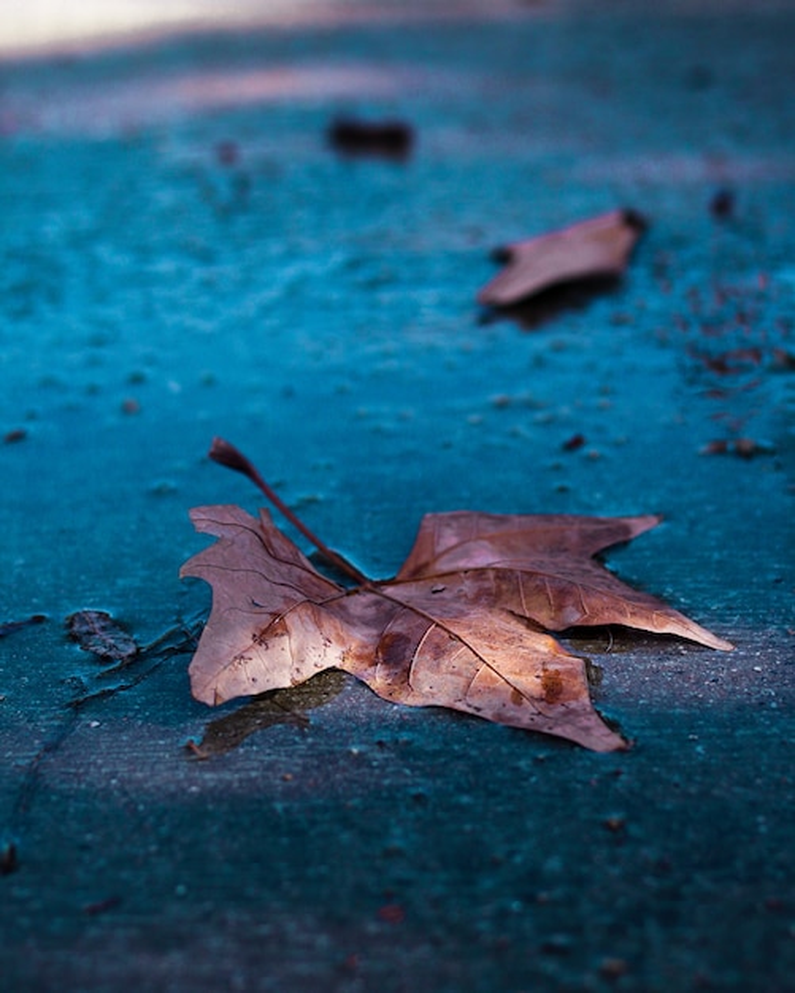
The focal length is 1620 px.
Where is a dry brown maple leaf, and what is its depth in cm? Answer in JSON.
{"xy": [424, 616], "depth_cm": 43.8}
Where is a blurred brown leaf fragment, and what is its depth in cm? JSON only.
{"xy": [564, 257], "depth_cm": 71.8}
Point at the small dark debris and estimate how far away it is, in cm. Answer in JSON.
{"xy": [372, 138], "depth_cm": 100.4}
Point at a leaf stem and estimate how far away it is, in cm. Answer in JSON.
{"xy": [251, 471], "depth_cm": 42.8}
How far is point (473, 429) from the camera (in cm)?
58.5
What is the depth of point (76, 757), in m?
0.414
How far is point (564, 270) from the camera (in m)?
0.708
